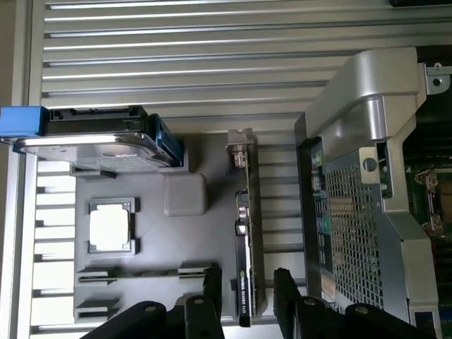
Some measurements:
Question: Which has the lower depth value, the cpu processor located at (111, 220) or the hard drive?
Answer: The hard drive.

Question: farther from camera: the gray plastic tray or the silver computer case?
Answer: The gray plastic tray.

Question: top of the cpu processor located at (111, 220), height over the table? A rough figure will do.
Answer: 2 centimetres.

